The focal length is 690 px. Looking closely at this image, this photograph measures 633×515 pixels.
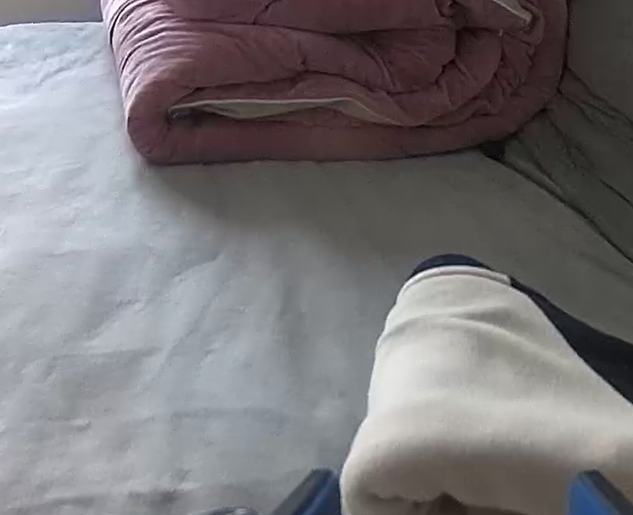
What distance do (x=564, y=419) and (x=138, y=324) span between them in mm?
314

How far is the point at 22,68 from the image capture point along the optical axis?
3.116ft

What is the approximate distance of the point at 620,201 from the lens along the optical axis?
67.2cm

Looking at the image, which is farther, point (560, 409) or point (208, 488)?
point (208, 488)

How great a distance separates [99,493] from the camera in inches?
13.23

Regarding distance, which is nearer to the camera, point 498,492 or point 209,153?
point 498,492

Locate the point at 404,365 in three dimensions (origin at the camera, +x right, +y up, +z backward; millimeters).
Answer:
(36, -44, -277)

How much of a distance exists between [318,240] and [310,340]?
140 mm

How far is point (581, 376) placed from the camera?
0.905 feet

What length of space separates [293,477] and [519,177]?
1.720ft

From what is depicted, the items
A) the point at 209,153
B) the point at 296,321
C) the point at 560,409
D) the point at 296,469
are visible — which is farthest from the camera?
the point at 209,153

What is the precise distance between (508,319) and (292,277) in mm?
253

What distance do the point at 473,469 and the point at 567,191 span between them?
58.0cm

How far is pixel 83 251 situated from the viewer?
536 mm

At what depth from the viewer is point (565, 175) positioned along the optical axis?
2.455 ft

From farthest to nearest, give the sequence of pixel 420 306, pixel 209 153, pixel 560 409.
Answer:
pixel 209 153 → pixel 420 306 → pixel 560 409

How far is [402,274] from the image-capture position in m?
0.56

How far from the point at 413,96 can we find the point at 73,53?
0.58m

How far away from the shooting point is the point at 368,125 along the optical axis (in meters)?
0.76

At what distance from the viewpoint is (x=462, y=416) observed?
231 mm

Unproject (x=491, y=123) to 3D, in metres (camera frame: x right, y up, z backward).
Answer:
(0.209, 0.166, -0.815)

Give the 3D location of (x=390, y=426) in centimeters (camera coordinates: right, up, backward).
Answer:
(2.5, -5.8, -23.2)

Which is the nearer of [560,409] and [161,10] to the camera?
[560,409]
